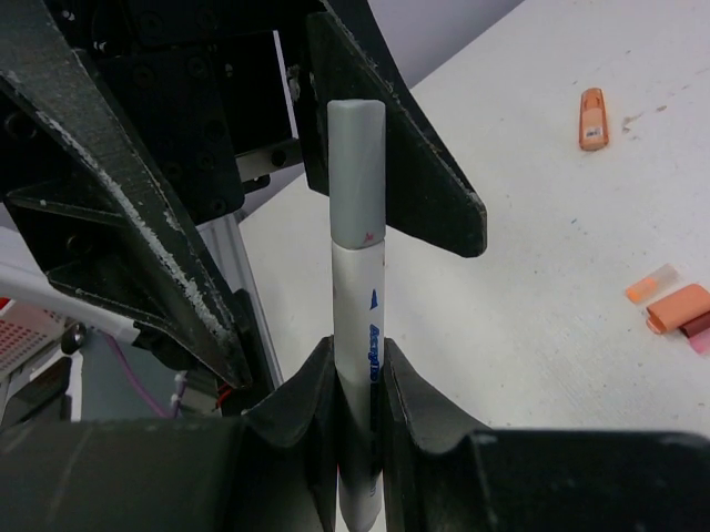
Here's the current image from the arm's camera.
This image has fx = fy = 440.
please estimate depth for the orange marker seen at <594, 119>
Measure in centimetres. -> Estimated at 45.3 cm.
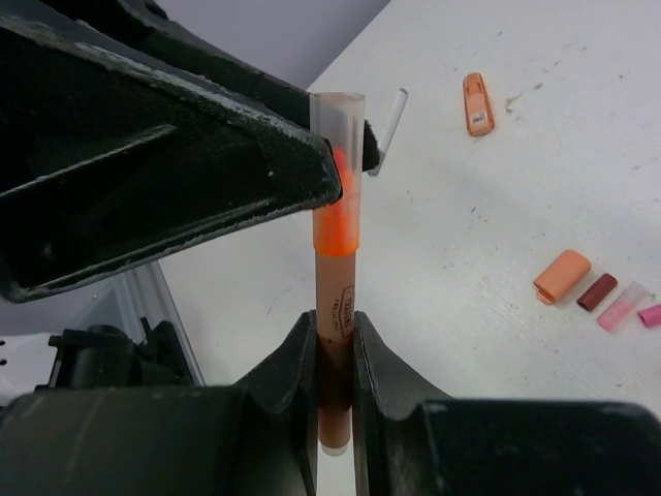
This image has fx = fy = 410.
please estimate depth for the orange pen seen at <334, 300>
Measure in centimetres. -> Estimated at 10.6 cm.
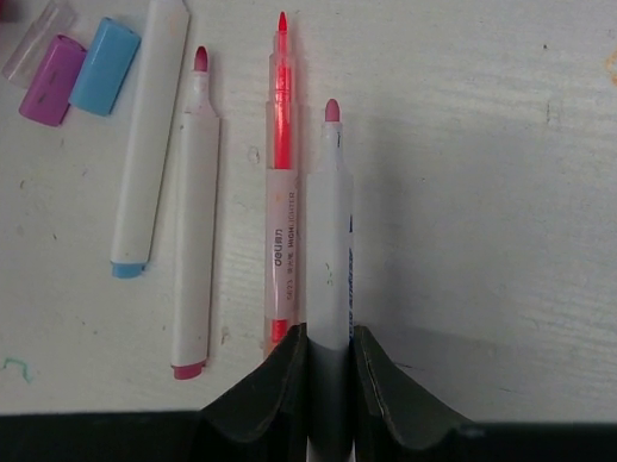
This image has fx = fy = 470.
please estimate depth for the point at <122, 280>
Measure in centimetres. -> Estimated at 18.1 cm.
